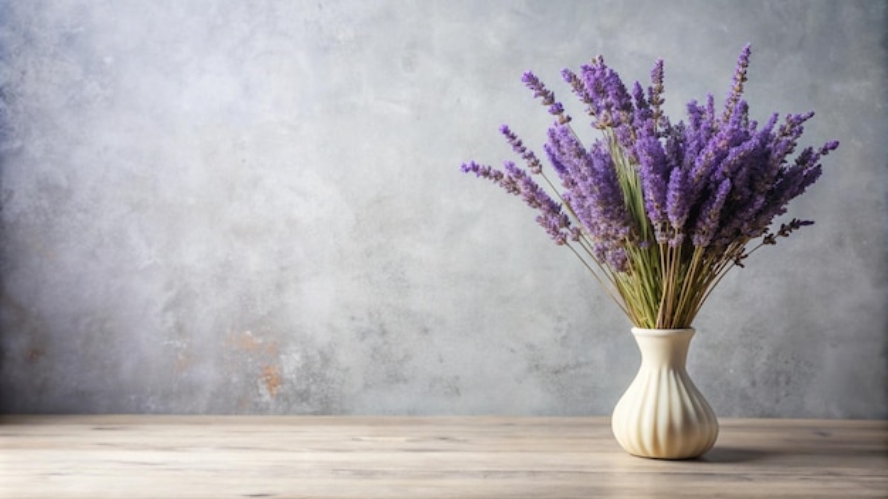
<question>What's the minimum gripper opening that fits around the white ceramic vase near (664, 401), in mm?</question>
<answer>Width-wise, the white ceramic vase near (664, 401) comes in at 90 mm.</answer>
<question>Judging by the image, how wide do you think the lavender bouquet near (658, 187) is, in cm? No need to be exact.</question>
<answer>Side to side, the width of the lavender bouquet near (658, 187) is about 34 cm.</answer>
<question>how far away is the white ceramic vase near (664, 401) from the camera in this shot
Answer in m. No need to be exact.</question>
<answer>From the lens, the white ceramic vase near (664, 401) is about 1.38 m away.</answer>
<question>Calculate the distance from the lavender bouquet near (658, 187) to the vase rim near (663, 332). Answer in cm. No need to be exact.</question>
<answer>A string stretched from the lavender bouquet near (658, 187) to the vase rim near (663, 332) would measure 16 cm.</answer>
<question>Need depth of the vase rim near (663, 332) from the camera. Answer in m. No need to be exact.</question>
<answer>The depth of the vase rim near (663, 332) is 1.39 m.</answer>
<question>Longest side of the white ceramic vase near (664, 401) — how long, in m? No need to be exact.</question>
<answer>The true length of the white ceramic vase near (664, 401), not its pixel size, is 0.13 m.</answer>
